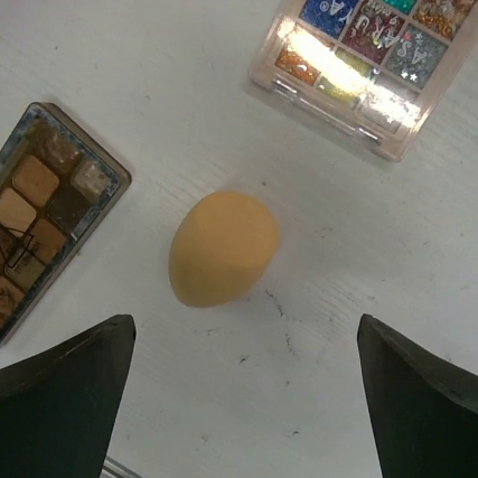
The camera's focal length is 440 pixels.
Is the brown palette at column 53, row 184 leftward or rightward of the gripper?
left
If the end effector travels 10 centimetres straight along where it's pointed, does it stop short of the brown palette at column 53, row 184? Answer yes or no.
no
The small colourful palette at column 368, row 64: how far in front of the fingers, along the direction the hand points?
about 9.1 centimetres
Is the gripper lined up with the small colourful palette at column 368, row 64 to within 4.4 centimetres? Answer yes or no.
no
